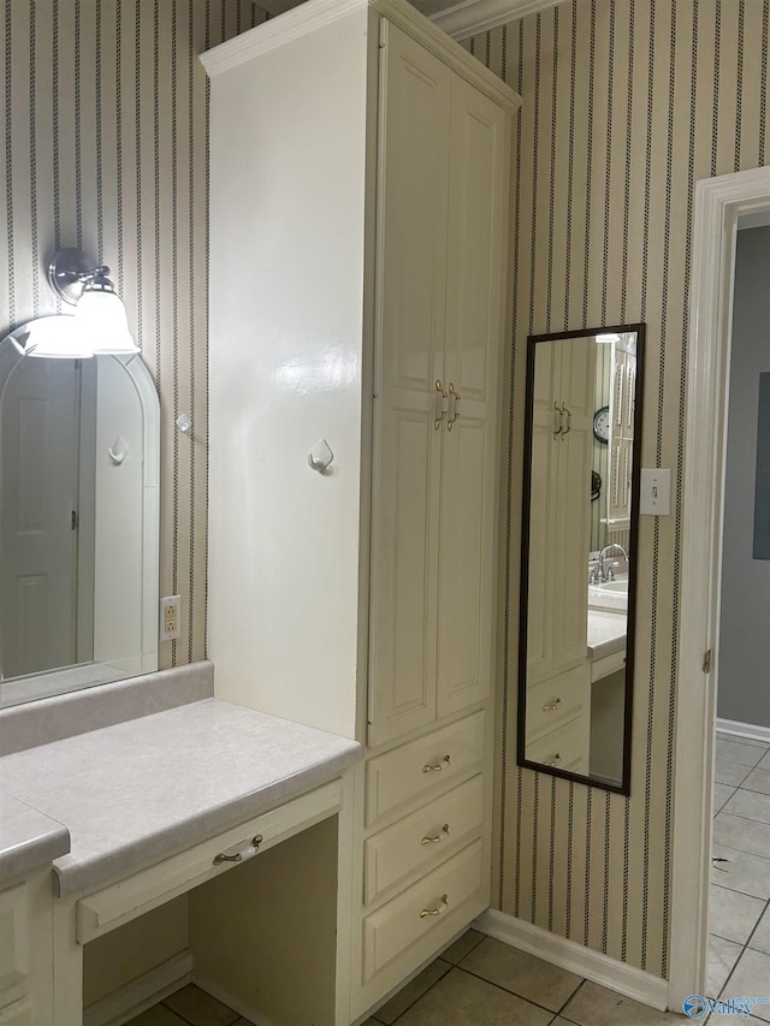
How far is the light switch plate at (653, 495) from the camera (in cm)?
203.9
